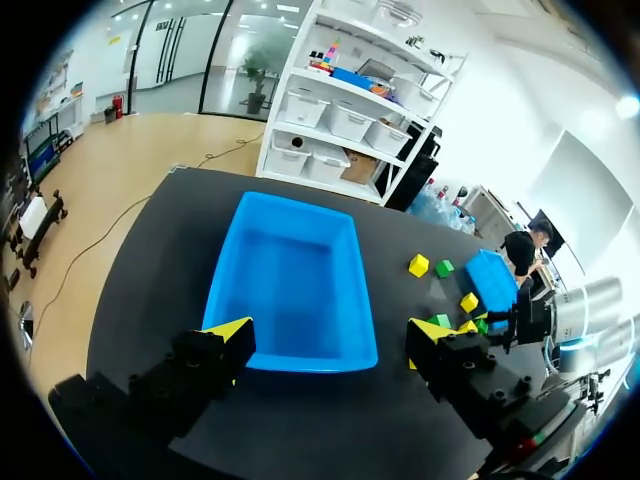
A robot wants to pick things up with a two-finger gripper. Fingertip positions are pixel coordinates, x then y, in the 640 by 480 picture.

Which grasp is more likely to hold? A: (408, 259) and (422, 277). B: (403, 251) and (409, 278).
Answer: A

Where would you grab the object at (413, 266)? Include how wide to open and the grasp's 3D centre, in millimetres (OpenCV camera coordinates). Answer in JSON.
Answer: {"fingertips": [[406, 261], [425, 274]], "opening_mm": 53, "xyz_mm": [182, 50, 418]}

